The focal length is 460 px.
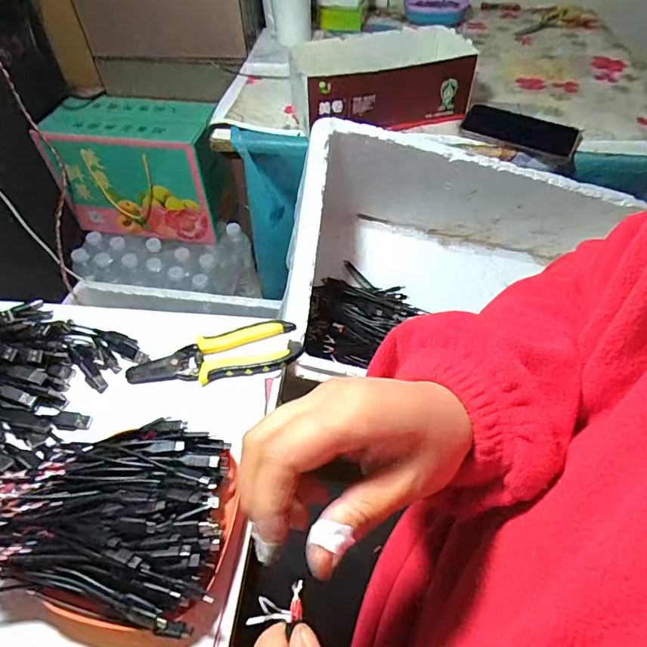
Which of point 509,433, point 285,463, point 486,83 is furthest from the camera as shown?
point 486,83

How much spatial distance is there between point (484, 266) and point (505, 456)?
2.122ft

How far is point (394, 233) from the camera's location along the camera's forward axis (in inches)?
31.35

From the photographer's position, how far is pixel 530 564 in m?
0.227

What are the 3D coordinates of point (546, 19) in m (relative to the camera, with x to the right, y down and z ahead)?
(0.461, -0.628, 0.958)

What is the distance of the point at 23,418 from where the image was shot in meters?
0.426

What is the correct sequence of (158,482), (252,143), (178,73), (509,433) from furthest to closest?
(178,73) → (252,143) → (158,482) → (509,433)

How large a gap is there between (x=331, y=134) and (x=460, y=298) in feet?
1.423

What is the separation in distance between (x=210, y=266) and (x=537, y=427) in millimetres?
841

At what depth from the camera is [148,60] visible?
855 millimetres

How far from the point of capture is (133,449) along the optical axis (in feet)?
1.176

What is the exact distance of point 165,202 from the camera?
3.059 feet

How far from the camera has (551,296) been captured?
32.7 centimetres

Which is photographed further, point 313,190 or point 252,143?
point 252,143

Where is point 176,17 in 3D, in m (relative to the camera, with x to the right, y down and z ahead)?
(-0.254, -0.529, 0.801)

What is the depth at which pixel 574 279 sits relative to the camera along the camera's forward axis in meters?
0.328

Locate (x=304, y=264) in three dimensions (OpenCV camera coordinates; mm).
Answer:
(-23, -71, 551)

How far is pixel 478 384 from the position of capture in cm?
24.7

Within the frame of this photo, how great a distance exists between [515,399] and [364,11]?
1.015 meters

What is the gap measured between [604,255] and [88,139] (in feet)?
2.822

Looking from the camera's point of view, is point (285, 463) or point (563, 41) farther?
point (563, 41)

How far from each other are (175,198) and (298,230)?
443 millimetres

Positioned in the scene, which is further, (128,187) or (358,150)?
(128,187)
